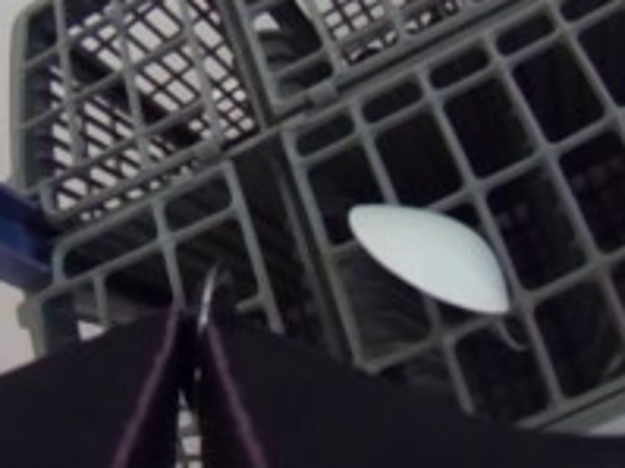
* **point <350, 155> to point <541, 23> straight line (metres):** 0.042
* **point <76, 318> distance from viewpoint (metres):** 0.145
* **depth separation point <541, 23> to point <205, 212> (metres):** 0.022
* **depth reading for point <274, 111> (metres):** 0.137
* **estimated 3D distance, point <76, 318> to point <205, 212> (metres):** 0.037
